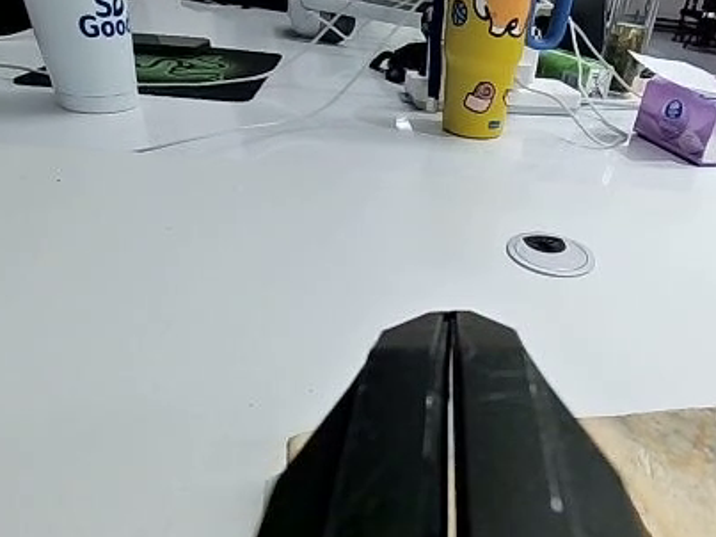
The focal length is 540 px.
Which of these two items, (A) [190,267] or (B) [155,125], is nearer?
(A) [190,267]

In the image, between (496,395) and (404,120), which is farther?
(404,120)

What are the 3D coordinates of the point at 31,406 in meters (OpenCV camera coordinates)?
(-0.124, 0.054, 0.229)

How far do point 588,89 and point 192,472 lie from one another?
72.2 centimetres

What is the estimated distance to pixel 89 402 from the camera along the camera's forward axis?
23.0 cm

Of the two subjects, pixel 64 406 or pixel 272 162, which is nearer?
pixel 64 406

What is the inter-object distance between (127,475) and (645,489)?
0.176 m

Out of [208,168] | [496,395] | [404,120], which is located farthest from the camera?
[404,120]

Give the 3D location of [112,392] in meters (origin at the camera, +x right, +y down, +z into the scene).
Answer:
(-0.098, 0.050, 0.235)

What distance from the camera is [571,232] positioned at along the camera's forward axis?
0.379m

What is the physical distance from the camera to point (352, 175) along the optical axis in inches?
17.93

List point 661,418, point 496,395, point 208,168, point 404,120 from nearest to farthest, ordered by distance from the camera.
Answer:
point 496,395 < point 661,418 < point 208,168 < point 404,120

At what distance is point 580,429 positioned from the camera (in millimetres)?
63

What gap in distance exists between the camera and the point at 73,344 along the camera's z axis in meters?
0.261

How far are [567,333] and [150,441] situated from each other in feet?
0.647

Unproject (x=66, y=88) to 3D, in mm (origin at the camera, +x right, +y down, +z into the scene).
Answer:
(-260, -163, 548)

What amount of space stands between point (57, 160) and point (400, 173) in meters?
0.258

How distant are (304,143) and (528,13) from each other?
0.835ft

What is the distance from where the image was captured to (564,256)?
0.340m

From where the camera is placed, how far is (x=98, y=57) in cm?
53.6

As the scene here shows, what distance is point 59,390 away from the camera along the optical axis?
0.236 meters

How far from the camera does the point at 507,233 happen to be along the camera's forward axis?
1.219ft

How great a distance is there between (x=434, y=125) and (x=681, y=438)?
0.478 metres
